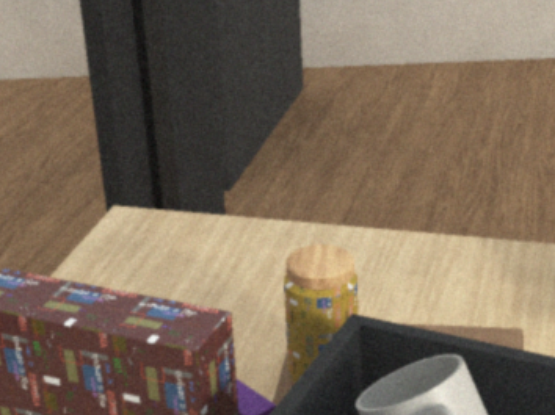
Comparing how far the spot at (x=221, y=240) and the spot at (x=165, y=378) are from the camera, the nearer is the spot at (x=165, y=378).
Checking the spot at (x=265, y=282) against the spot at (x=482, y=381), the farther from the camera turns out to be the spot at (x=265, y=282).
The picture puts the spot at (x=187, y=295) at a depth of 1.3 m.
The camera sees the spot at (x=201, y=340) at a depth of 0.9 m.
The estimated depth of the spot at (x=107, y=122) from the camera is 2.0 m.
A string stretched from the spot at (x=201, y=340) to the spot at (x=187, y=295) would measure 0.3 m.
